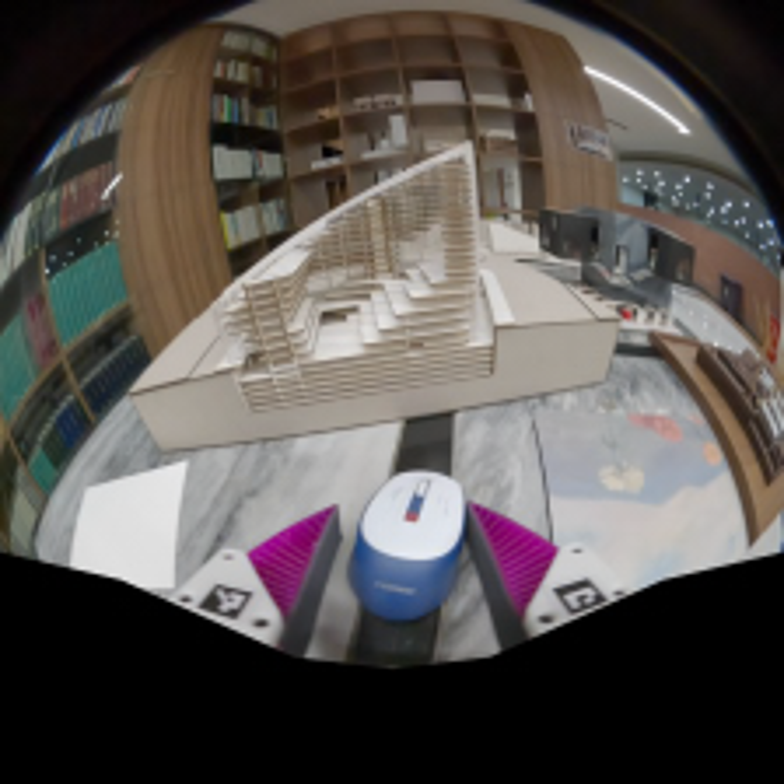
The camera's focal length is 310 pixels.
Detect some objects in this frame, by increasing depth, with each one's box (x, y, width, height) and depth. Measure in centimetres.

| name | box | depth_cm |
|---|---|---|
| architectural model | [214, 144, 280, 269] | 29.8 |
| black monitor | [539, 210, 59, 52] | 46.2 |

